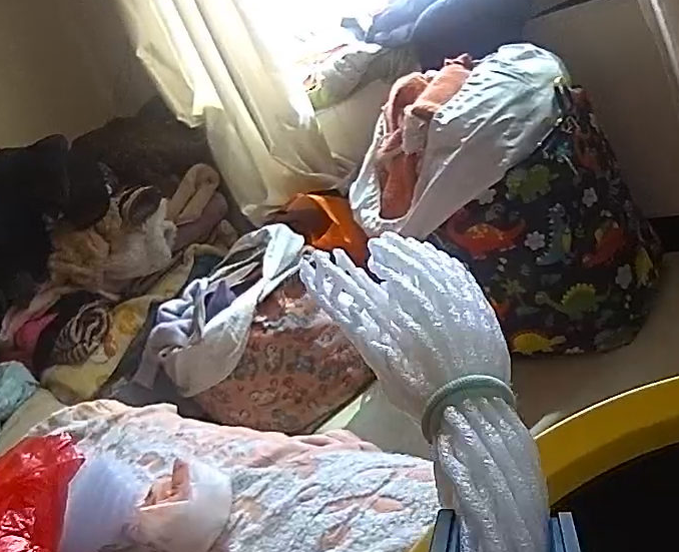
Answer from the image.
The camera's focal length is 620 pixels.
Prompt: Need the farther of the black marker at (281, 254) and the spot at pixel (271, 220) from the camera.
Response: Not in this picture.

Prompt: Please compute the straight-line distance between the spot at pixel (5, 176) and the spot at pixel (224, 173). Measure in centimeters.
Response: 74 cm.

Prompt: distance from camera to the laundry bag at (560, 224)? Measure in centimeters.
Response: 107 cm.

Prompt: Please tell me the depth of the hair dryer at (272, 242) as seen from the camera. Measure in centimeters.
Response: Not in the image.

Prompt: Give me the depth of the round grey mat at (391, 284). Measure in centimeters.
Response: Round grey mat not visible.

